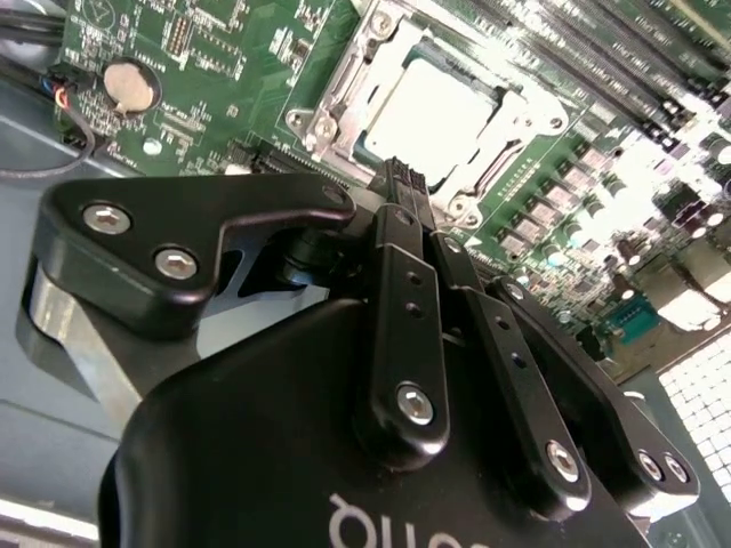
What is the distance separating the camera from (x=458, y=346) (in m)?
0.100

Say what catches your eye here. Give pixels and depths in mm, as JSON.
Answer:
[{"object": "cpu", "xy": [440, 104], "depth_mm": 182}, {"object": "metal-framed socket", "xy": [327, 110], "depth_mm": 189}]

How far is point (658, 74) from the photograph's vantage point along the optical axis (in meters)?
0.173

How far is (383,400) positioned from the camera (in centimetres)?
6.6

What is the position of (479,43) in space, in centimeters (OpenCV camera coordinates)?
(4.5, -8.8, 17.2)

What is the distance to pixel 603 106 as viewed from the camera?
7.31 inches

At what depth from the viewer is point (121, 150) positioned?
0.697 ft

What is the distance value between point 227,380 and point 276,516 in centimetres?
2.0

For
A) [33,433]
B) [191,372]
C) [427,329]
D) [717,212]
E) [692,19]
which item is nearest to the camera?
[191,372]

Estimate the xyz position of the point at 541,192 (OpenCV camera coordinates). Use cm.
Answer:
(8.2, -3.7, 20.8)

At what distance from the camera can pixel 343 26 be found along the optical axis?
0.570ft

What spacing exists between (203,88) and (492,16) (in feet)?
0.393

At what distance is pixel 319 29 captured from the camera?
6.89 inches

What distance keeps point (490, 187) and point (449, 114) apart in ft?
0.134

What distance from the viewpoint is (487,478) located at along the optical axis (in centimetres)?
7.2

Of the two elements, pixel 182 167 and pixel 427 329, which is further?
pixel 182 167

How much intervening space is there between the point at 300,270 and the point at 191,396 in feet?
0.191

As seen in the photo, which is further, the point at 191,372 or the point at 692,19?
the point at 692,19
